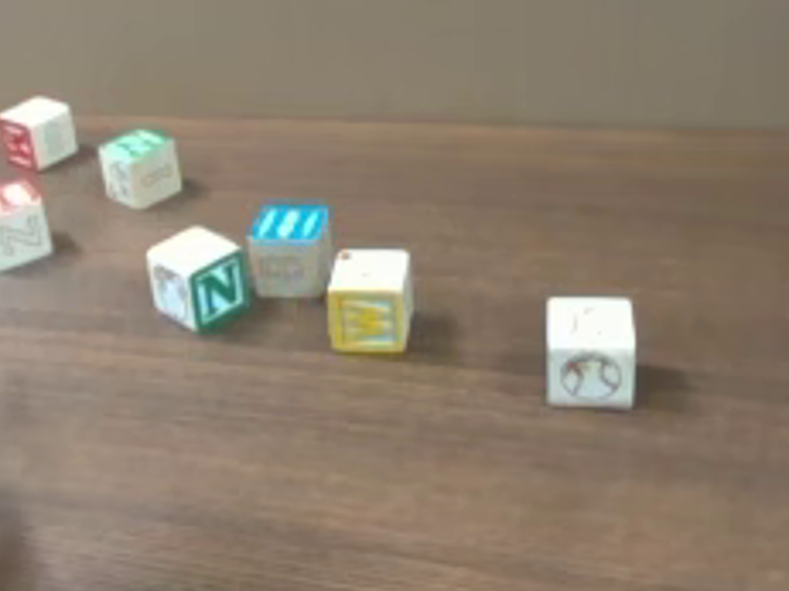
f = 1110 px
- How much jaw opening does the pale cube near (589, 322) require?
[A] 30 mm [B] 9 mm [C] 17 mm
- [A] 30 mm
